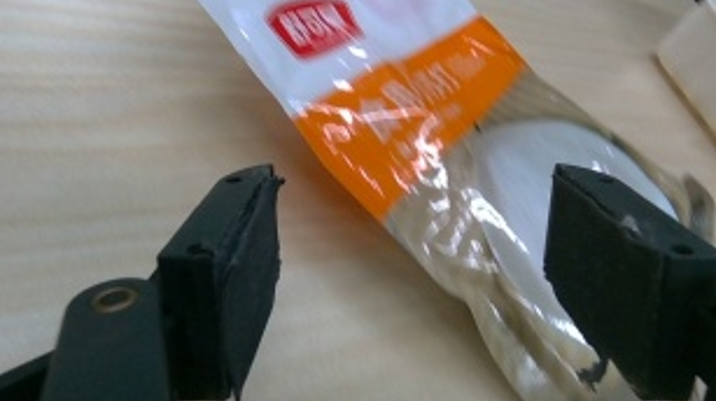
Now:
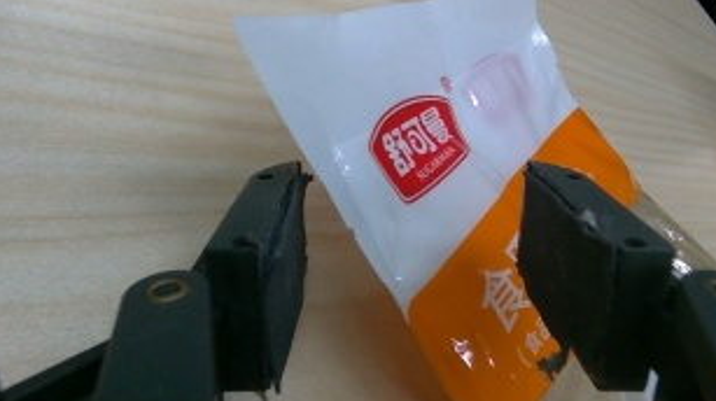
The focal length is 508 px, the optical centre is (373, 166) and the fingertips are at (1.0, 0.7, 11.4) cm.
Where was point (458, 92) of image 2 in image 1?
out of view
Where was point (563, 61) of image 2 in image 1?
out of view
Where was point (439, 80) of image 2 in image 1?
out of view
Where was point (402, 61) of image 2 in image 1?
out of view
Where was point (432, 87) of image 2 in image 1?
out of view
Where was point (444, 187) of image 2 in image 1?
[336, 56]
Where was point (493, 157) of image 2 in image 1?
[386, 41]
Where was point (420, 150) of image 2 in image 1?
[316, 31]
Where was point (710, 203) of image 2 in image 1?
[629, 100]
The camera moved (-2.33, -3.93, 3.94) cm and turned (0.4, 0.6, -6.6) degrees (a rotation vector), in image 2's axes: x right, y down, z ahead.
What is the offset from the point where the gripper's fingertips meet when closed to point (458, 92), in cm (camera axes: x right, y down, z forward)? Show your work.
Same point in image 1: out of view, so can't triangulate
Depth by eye ≈ 13.4 cm
Right of the camera = (x − centre x) × depth / focal length = (458 − 373) × 13.4 / 508 = 2.2 cm
Down from the camera = (y − centre y) × depth / focal length = (92 − 166) × 13.4 / 508 = -2.0 cm
Offset = (right, down, depth) − fingertips = (2.2, -2.0, 13.4) − (1.0, 0.7, 11.4) = (1.2, -2.7, 2.0) cm
Between the fingers? no
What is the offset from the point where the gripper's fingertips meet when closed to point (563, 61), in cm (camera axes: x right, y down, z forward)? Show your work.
Same point in image 1: out of view, so can't triangulate
Depth by eye ≈ 26.3 cm
Right of the camera = (x − centre x) × depth / focal length = (563 − 373) × 26.3 / 508 = 9.8 cm
Down from the camera = (y − centre y) × depth / focal length = (61 − 166) × 26.3 / 508 = -5.4 cm
Offset = (right, down, depth) − fingertips = (9.8, -5.4, 26.3) − (1.0, 0.7, 11.4) = (8.8, -6.1, 14.9) cm
Between the fingers? no
